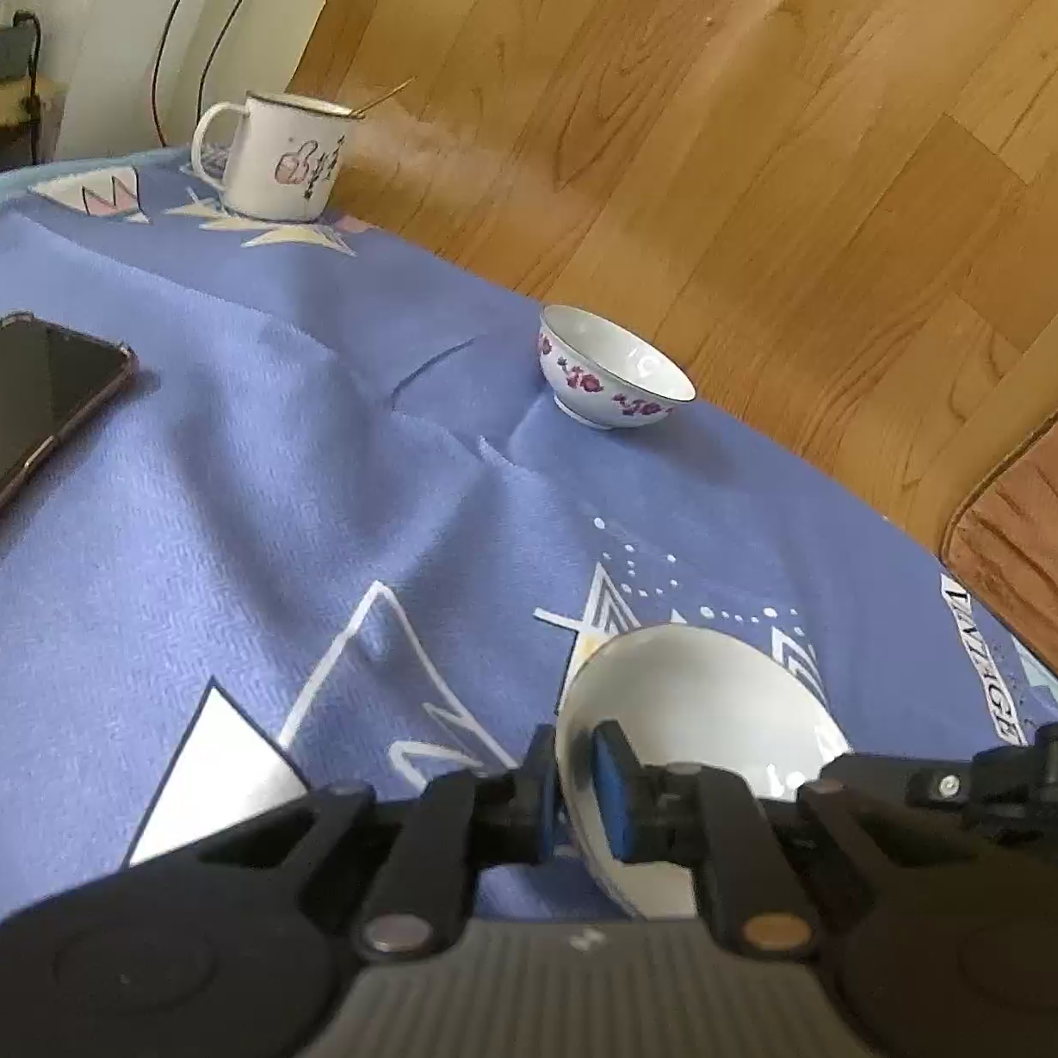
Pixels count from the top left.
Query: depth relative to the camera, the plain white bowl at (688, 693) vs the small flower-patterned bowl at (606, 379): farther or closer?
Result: closer
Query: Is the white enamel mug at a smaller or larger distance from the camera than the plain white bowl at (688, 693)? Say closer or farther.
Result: farther
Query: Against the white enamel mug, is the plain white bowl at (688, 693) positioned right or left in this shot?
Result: right
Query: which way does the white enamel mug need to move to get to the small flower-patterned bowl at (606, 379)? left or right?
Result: right
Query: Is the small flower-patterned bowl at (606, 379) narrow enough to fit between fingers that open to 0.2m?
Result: Yes.
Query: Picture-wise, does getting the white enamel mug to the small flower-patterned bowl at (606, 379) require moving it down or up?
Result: down
